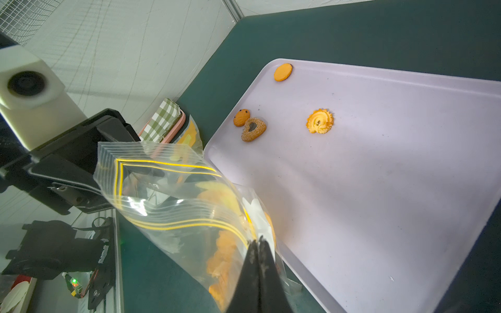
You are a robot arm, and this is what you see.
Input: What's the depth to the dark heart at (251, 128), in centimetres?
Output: Maybe 34.7 centimetres.
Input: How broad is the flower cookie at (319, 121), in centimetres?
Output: Somewhere near 4.0 centimetres.
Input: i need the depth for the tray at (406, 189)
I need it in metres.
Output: The camera is 0.186 metres from the tray at (406, 189).
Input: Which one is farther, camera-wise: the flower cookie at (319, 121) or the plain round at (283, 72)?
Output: the plain round
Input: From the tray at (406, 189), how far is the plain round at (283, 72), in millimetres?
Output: Looks like 295 millimetres.
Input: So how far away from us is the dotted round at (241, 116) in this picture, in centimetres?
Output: It's roughly 38.1 centimetres from the lens.
